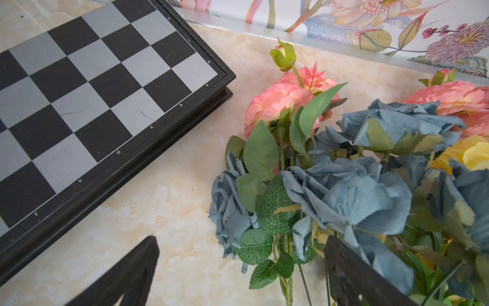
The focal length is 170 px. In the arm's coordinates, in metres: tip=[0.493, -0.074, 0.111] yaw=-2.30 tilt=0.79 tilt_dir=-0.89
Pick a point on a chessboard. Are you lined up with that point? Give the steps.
Chessboard: pixel (111, 84)
Where the gripper would land if it went straight down: (235, 236)
Gap right in the picture ≈ -0.122 m
Gap up in the picture ≈ 0.129 m
Picture right, in the arm's axes = (cos(yaw), sin(yaw)) = (cos(-2.30), sin(-2.30)) = (-0.666, -0.746)
Picture up, in the arm's axes = (-sin(yaw), cos(yaw)) = (0.746, -0.666)
Move = gap right * picture right + gap up * picture up = -0.122 * (-0.666, -0.746) + 0.129 * (0.746, -0.666) = (0.177, 0.005) m
Target = tip + move = (0.493, -0.074) + (0.177, 0.005) = (0.670, -0.069) m
Length of the move = sqrt(0.177^2 + 0.005^2) = 0.177 m
Lined up (within 0.02 m)? 0.177 >= 0.02, so no
